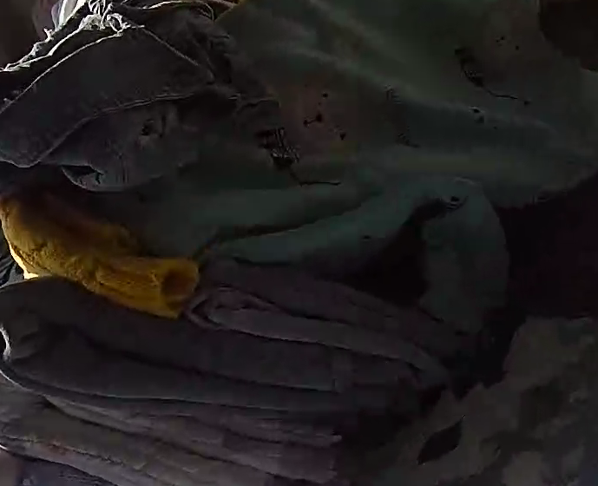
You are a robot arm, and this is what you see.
- Camera-to-surface at (489, 125) range?
- Roughly 41.4 cm.
- Camera-to-surface at (260, 193) range?
- Roughly 37.7 cm.
- Camera-to-surface at (58, 197) range?
- Roughly 36.5 cm.
